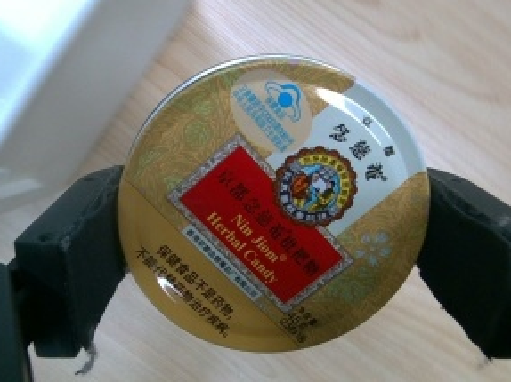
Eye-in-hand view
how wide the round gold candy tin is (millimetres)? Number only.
64
